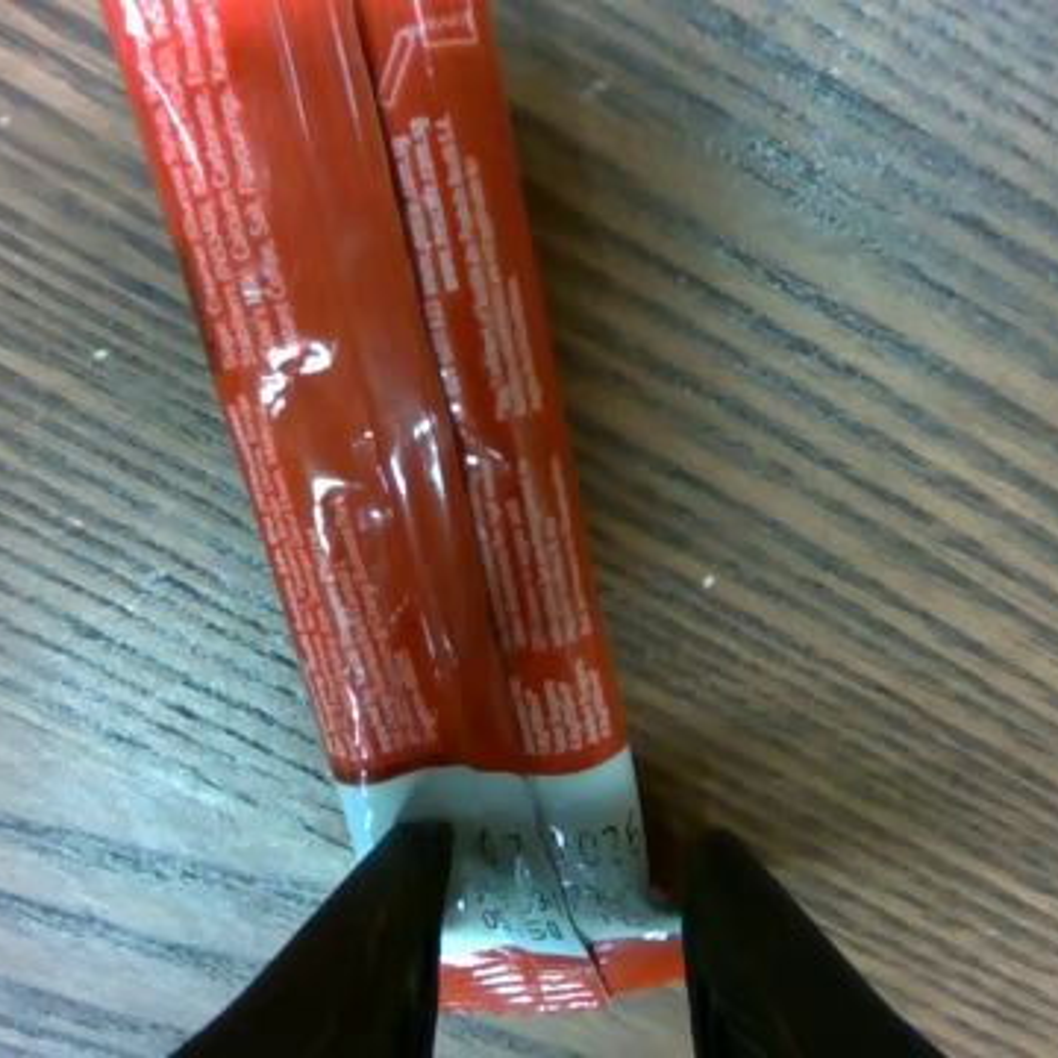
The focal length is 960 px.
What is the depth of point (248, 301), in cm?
7.9
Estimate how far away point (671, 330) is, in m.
0.085
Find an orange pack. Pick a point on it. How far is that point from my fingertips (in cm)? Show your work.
Where the fingertips would meet: at (568, 876), depth ≈ 9.5 cm
Orange pack: at (380, 348), depth ≈ 8.0 cm
Ahead = object depth − fingertip depth = 8.0 − 9.5 = -1.5 cm
Right of the fingertips ≈ -1.6 cm
Down from the fingertips ≈ -5.0 cm
Distance = √(ahead² + right² + down²) = √((-1.5)² + (-1.6)² + (-5.0)²) = 5.5 cm
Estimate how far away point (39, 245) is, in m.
0.083
